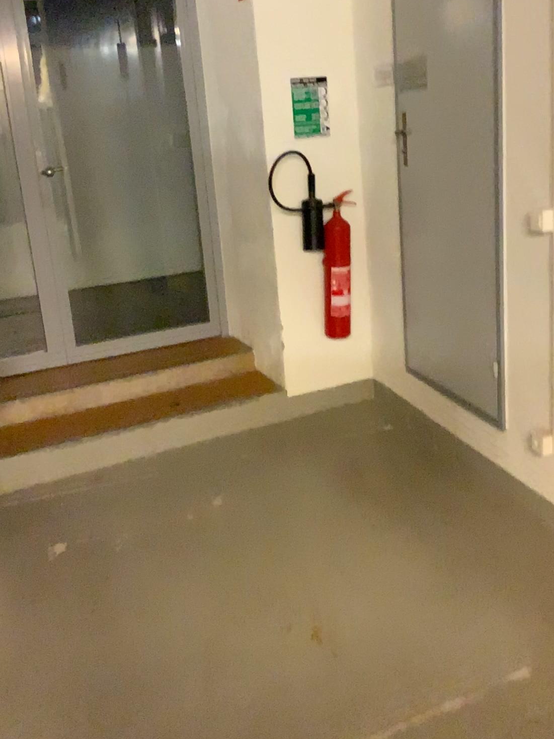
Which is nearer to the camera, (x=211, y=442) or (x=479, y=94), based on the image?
(x=479, y=94)

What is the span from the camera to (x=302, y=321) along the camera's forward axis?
4.11m

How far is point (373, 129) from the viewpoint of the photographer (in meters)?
3.84

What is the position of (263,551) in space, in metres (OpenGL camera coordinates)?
(-0.05, -0.67, -3.04)

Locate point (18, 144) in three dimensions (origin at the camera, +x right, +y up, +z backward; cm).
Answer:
(-131, 114, -407)

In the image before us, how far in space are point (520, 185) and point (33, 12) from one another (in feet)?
8.73

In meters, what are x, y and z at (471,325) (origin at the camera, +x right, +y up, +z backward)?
(0.78, 0.18, -3.20)

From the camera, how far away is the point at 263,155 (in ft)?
12.6

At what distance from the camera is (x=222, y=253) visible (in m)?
4.51

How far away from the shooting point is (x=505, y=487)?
10.8ft

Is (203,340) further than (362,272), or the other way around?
(203,340)

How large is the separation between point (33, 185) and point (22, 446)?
1.35 meters

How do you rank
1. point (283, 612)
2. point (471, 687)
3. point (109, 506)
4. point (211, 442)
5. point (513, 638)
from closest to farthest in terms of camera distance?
point (471, 687)
point (513, 638)
point (283, 612)
point (109, 506)
point (211, 442)

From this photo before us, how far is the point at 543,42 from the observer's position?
2.46 m

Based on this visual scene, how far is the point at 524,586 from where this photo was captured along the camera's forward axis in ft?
8.86

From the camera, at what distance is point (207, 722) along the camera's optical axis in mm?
2224

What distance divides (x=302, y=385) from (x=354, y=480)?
2.69 ft

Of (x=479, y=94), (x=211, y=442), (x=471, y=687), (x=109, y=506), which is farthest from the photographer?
(x=211, y=442)

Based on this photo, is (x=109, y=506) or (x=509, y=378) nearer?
(x=509, y=378)

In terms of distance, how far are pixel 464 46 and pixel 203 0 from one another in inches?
72.9

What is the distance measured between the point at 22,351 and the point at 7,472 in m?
1.14

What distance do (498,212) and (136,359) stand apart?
92.0 inches

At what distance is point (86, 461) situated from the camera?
3758mm
